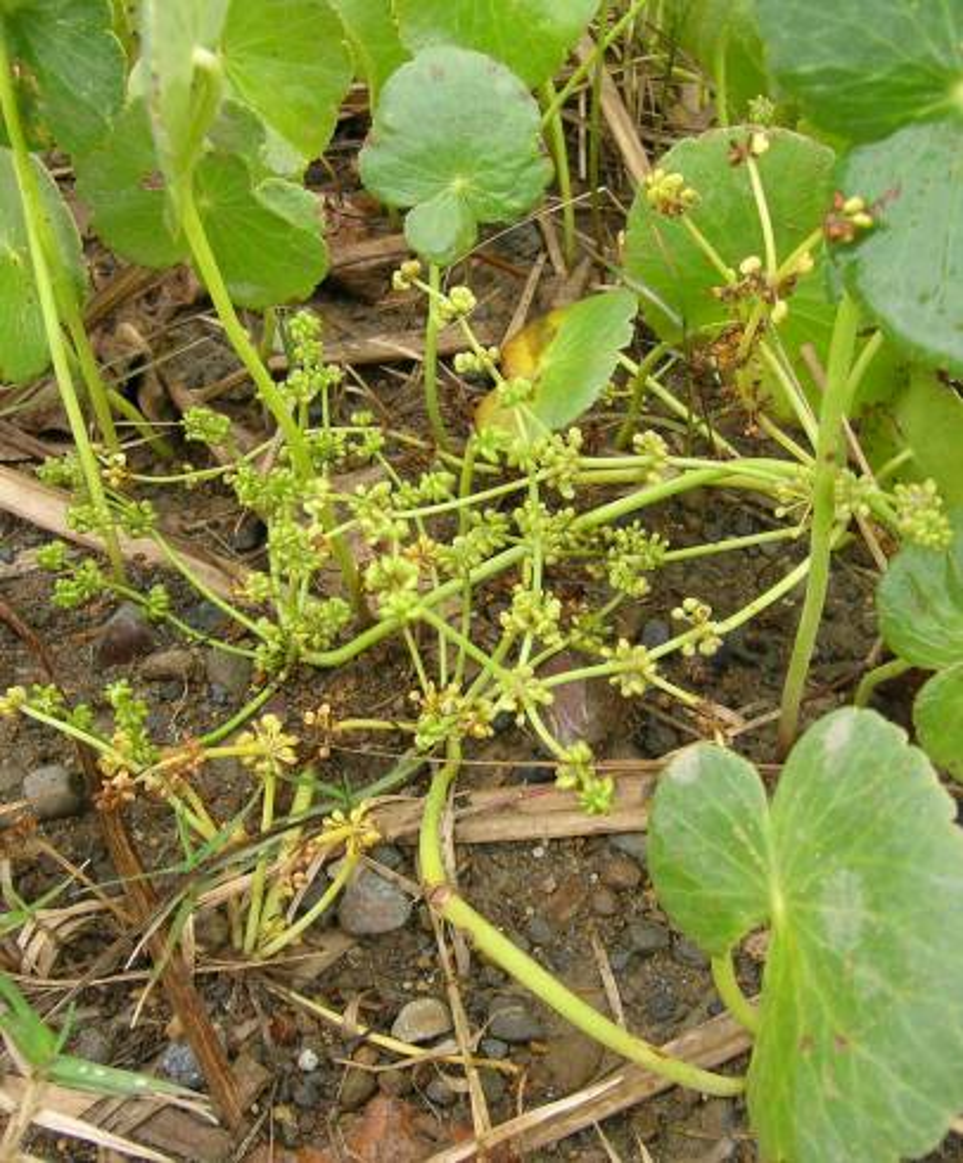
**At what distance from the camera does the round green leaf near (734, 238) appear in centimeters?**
52.4

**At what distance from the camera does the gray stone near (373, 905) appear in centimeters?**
49.8

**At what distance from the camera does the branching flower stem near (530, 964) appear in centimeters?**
44.6

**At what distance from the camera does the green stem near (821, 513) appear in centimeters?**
46.0

